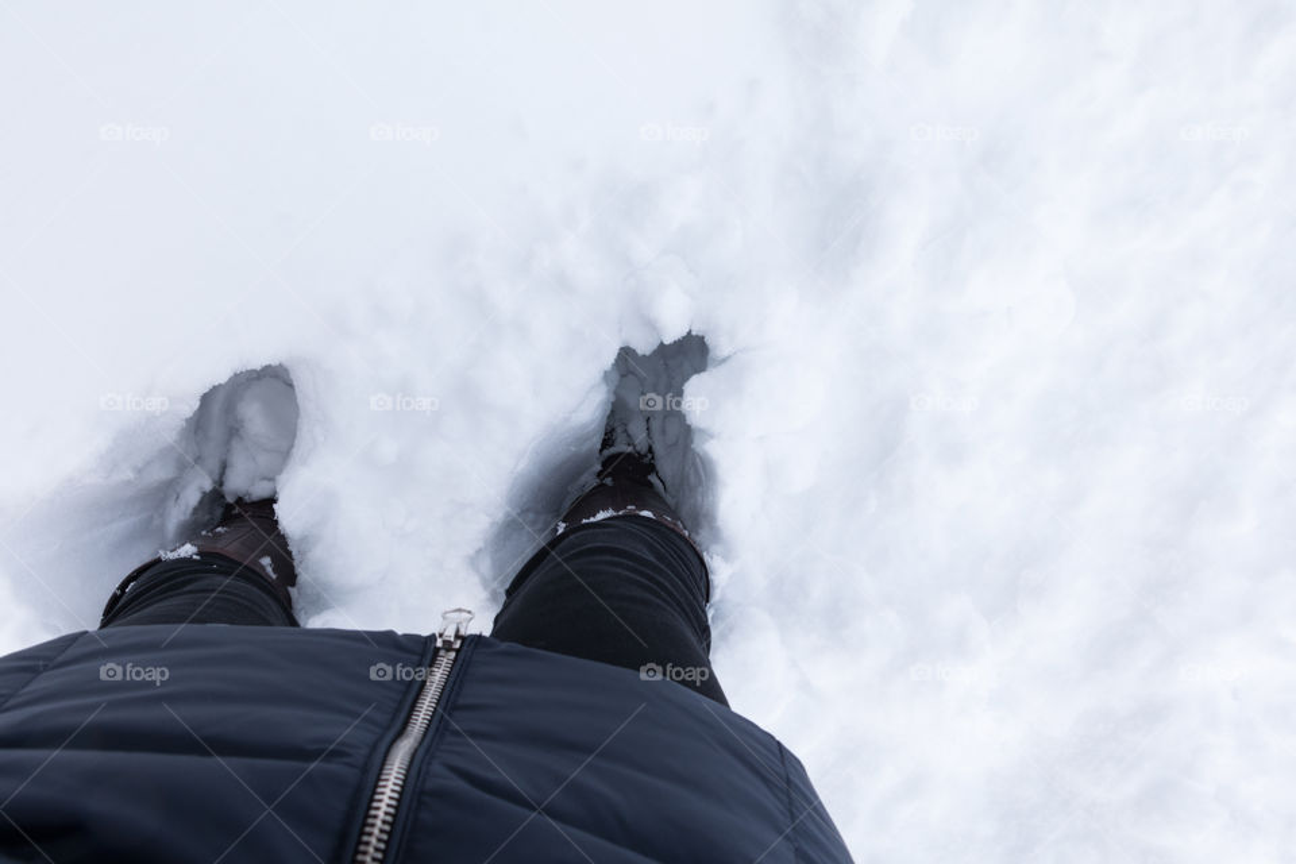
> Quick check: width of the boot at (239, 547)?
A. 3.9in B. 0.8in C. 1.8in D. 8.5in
A
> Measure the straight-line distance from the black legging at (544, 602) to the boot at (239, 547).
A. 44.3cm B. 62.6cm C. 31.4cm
C
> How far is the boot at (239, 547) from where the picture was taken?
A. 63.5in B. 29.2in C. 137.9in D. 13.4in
B
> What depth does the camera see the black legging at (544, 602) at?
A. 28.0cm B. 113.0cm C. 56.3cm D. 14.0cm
C
